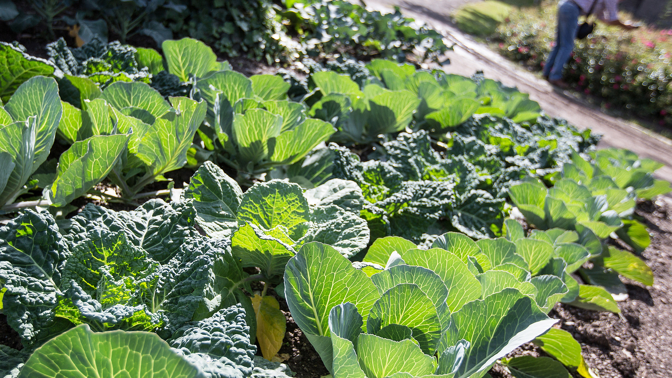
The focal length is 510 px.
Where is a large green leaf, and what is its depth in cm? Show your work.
Pixel: (107, 356)
Opposite edges: (32, 355), (204, 375)
Size in the image = sqrt((204 - 32)^2 + (375 - 355)^2) = 173 px
Real size ≈ 21.7 cm
Distance = focal length * real size / size in the image = 510 * 21.7 / 173 = 64.0 cm
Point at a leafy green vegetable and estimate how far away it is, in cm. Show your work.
Pixel: (404, 314)
Opposite edges: (287, 298), (543, 332)
Size in the image = sqrt((543 - 287)^2 + (332 - 298)^2) = 258 px
Real size ≈ 46.0 cm
Distance = focal length * real size / size in the image = 510 * 46.0 / 258 = 90.9 cm
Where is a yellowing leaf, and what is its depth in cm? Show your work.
Pixel: (268, 325)
Opposite edges: (265, 295), (272, 358)
Size in the image = sqrt((272 - 265)^2 + (358 - 295)^2) = 63 px
Real size ≈ 13.1 cm
Distance = focal length * real size / size in the image = 510 * 13.1 / 63 = 106.0 cm
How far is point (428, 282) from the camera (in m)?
0.928
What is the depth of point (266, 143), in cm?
139.0
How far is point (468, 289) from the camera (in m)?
1.019
